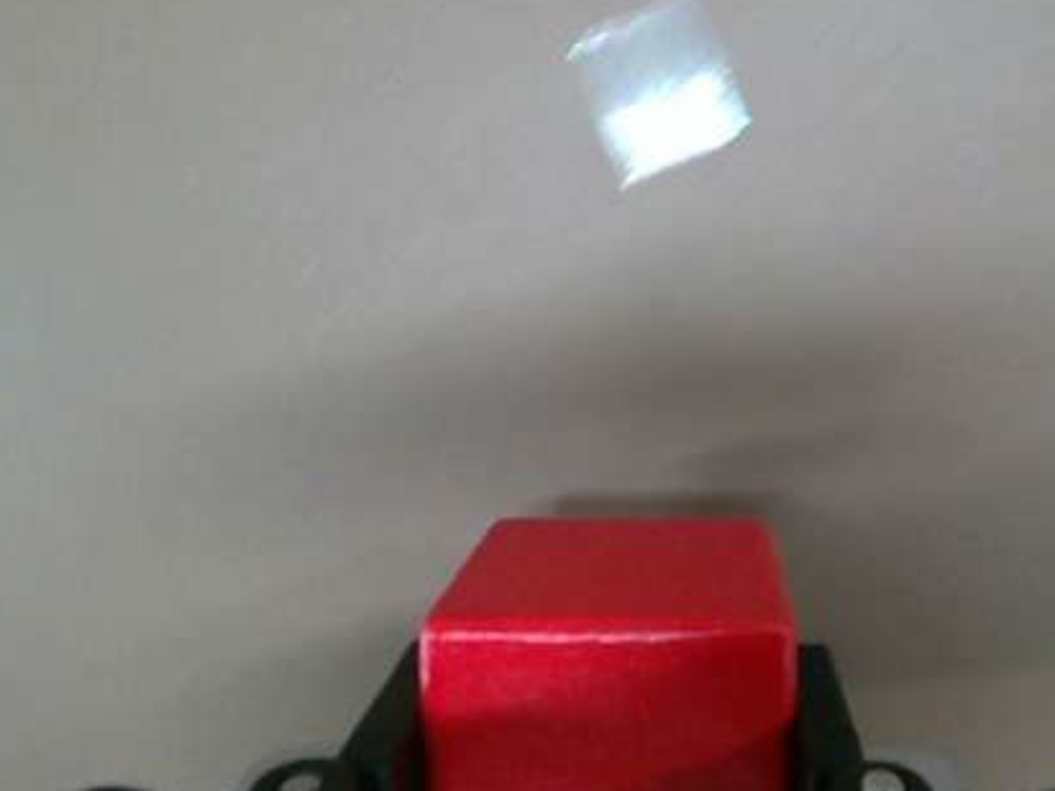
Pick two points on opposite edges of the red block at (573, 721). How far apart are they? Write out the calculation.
Physical size ≈ 4.8 cm
Endpoints: (423, 721), (792, 721)
Size in the image = 792 − 423 = 369 px
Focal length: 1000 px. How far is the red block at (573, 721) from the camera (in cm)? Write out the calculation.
Distance = focal length × physical size / size in the image = 1000 × 4.8 / 369 = 13.0 cm
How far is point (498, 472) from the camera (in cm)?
19.6
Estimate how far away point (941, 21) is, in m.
0.188
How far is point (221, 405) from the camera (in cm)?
19.5
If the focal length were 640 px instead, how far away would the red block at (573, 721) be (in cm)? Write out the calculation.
Distance = focal length × physical size / size in the image = 640 × 4.8 / 369 = 8.3 cm
